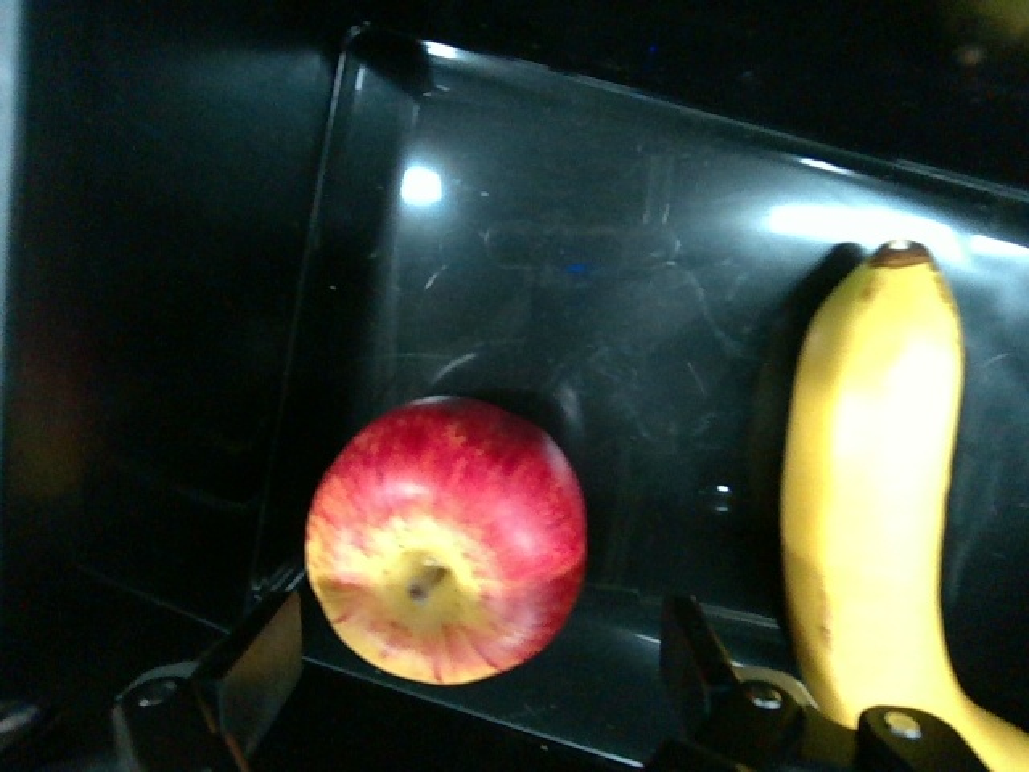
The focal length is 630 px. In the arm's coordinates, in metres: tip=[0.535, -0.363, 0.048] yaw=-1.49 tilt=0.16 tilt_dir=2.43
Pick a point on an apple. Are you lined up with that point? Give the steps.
Apple: at (446, 539)
Spot straight below the gripper: (480, 628)
Error right in the image ≈ -0.003 m
Error up in the image ≈ 0.032 m
Image right, in the arm's axes = (cos(yaw), sin(yaw)) = (cos(-1.49), sin(-1.49)) = (0.081, -0.997)
Image up, in the arm's axes = (-sin(yaw), cos(yaw)) = (0.997, 0.081)
Move = error right · image right + error up · image up = -0.003 · (0.081, -0.997) + 0.032 · (0.997, 0.081) = (0.032, 0.006) m
Goal = tip + move = (0.535, -0.363) + (0.032, 0.006) = (0.567, -0.357) m
Distance to move = √(0.032² + 0.006²) = 0.033 m
Lined up (within 0.02 m)? 0.033 ≥ 0.02, so no
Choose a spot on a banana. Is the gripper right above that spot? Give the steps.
Banana: at (867, 515)
Spot straight below the gripper: (480, 628)
Error right in the image ≈ 0.100 m
Error up in the image ≈ 0.029 m
Image right, in the arm's axes = (cos(yaw), sin(yaw)) = (cos(-1.49), sin(-1.49)) = (0.081, -0.997)
Image up, in the arm's axes = (-sin(yaw), cos(yaw)) = (0.997, 0.081)
Move = error right · image right + error up · image up = 0.100 · (0.081, -0.997) + 0.029 · (0.997, 0.081) = (0.037, -0.097) m
Goal = tip + move = (0.535, -0.363) + (0.037, -0.097) = (0.572, -0.460) m
Distance to move = √(0.037² + (-0.097)²) = 0.104 m
Lined up (within 0.02 m)? 0.104 ≥ 0.02, so no
